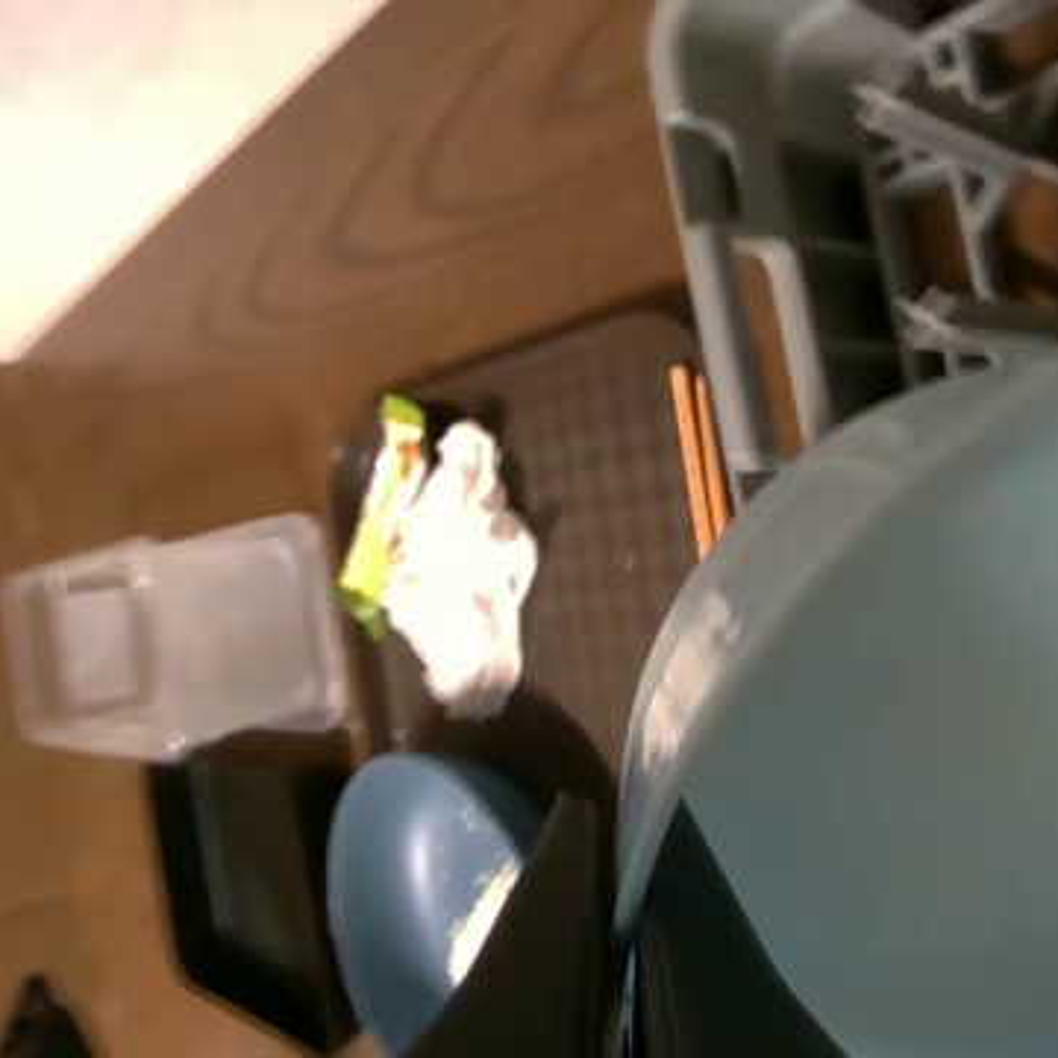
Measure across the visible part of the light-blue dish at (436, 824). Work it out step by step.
Real span ≈ 8.4 cm
Edge pixels: (331, 853), (463, 925)
Span in the image = √((463 − 331)² + (925 − 853)²) = 150 px
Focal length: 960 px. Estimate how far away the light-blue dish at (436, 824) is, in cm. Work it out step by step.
Distance = focal length × real span / span in the image = 960 × 8.4 / 150 = 53.8 cm
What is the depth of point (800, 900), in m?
0.14
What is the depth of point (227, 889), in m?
0.77
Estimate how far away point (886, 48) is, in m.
0.28
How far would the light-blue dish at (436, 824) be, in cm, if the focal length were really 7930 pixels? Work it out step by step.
Distance = focal length × real span / span in the image = 7930 × 8.4 / 150 = 444.1 cm
